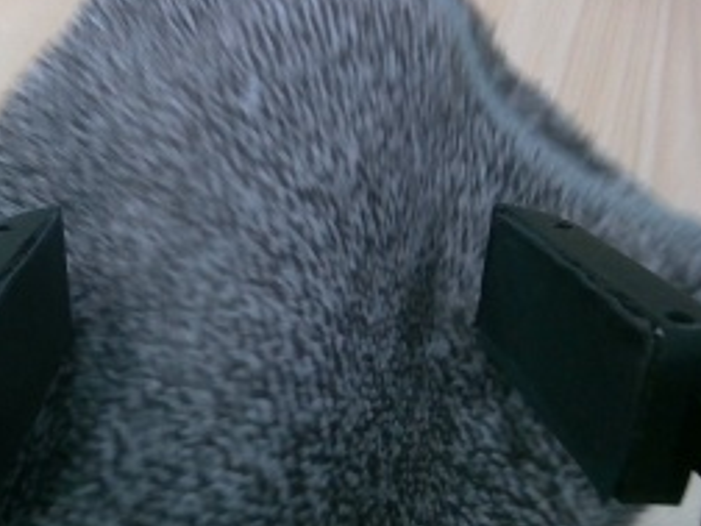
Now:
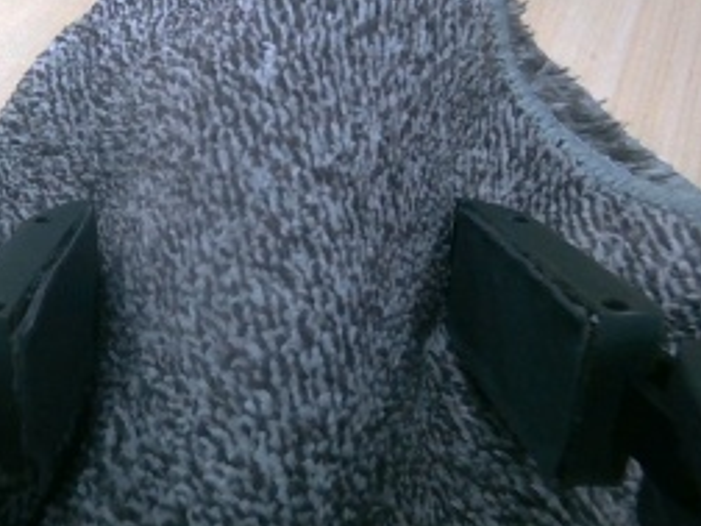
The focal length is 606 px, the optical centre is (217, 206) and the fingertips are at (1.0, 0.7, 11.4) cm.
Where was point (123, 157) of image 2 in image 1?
[104, 178]
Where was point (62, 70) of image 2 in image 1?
[43, 94]
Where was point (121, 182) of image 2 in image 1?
[99, 201]
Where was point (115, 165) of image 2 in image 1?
[93, 185]
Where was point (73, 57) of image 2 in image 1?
[55, 81]
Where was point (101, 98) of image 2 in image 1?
[84, 122]
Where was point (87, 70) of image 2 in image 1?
[69, 95]
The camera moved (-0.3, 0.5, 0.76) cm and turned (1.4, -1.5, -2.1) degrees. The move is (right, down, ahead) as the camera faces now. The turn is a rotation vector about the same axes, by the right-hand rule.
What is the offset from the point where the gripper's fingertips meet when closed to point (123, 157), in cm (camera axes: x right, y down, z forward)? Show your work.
Match in image 1: (104, 178)
Lens distortion: small
With the camera's turn undone = (104, 178) rotated by (-1.4, 1.5, 2.1) degrees = (121, 189)
Parallax in y = 189 - 157 = 32 px
Pixels from centre = 189 - 206 = -17 px
Depth = (focal length · move down - pixels from centre · move ahead) / parallax = (606 · 0.5 - (-17) · 0.76) / 32 = (303 - (-12.92)) / 32 = 315.92 / 32 = 9.9 cm
Right of the camera = (x - centre x) · depth / focal length = (123 - 217) · 9.9 / 606 = -1.5 cm
Down from the camera = (y - centre y) · depth / focal length = (157 - 206) · 9.9 / 606 = -0.8 cm
Offset = (right, down, depth) - fingertips = (-1.5, -0.8, 9.9) - (1.0, 0.7, 11.4) = (-2.5, -1.5, -1.5) cm
Between the fingers? no
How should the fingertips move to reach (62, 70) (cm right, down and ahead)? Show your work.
Match in image 1: (43, 94)
Lens distortion: small
With the camera's turn undone = (43, 94) rotated by (-1.4, 1.5, 2.1) degrees = (65, 104)
Parallax in y = 104 - 70 = 34 px
Pixels from centre = 104 - 206 = -102 px
Depth = (focal length · move down - pixels from centre · move ahead) / parallax = (606 · 0.5 - (-102) · 0.76) / 34 = (303 - (-77.52)) / 34 = 380.52 / 34 = 11.2 cm
Right of the camera = (x - centre x) · depth / focal length = (62 - 217) · 11.2 / 606 = -2.9 cm
Down from the camera = (y - centre y) · depth / focal length = (70 - 206) · 11.2 / 606 = -2.5 cm
Offset = (right, down, depth) - fingertips = (-2.9, -2.5, 11.2) - (1.0, 0.7, 11.4) = (-3.9, -3.2, -0.2) cm
Between the fingers? no
